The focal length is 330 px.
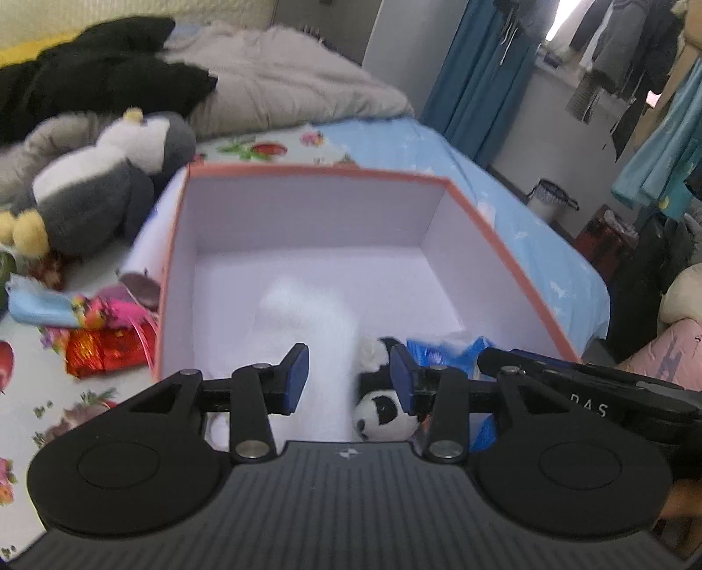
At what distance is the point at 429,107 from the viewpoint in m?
2.172

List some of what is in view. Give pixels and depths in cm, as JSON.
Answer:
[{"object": "panda plush", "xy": [386, 412], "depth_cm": 22.8}, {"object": "blue plastic bag", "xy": [456, 351], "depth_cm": 28.9}, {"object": "red foil packet", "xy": [105, 351], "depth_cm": 24.3}]

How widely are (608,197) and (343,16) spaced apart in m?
1.988

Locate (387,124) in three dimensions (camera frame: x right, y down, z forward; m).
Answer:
(0.096, -0.397, 0.793)

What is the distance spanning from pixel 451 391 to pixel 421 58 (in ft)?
7.599

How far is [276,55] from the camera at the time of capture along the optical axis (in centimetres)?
82.4

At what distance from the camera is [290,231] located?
1.243 ft

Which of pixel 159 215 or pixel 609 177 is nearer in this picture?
pixel 159 215

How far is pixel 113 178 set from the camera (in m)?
0.289

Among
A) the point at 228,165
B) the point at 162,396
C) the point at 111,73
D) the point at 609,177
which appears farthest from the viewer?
the point at 609,177

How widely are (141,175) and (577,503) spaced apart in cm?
46.0

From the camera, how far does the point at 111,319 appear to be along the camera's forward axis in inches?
9.98

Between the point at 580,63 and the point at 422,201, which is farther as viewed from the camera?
the point at 580,63

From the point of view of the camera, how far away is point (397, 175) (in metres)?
0.364

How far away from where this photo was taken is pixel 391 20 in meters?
1.452

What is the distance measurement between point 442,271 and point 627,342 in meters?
1.489

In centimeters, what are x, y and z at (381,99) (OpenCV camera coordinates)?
(8.3, -47.8, 79.7)

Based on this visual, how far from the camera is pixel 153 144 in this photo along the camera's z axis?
345 millimetres
